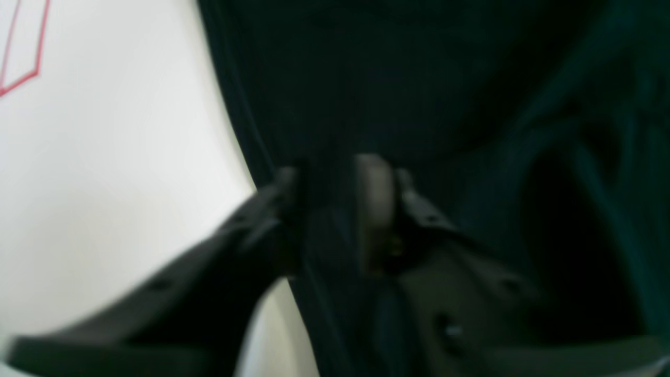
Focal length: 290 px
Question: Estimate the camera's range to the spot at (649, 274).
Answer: About 5.7 inches

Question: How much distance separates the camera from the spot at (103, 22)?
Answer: About 10.8 inches

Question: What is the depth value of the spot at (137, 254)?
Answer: About 9.0 inches

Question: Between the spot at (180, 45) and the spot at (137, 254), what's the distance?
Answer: About 7.2 inches

